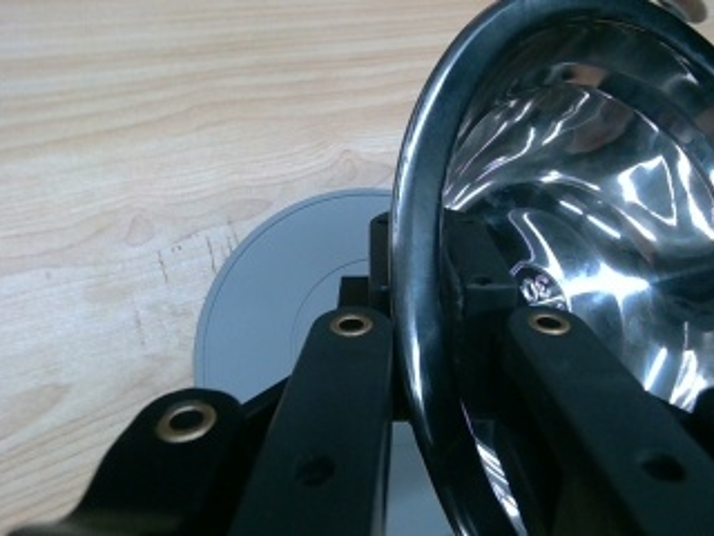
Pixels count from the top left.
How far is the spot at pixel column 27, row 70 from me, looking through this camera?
Approximately 247 mm.
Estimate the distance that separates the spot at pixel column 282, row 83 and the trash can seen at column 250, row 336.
Not in view.
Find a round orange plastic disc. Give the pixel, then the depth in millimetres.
Not in this picture.
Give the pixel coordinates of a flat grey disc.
column 277, row 302
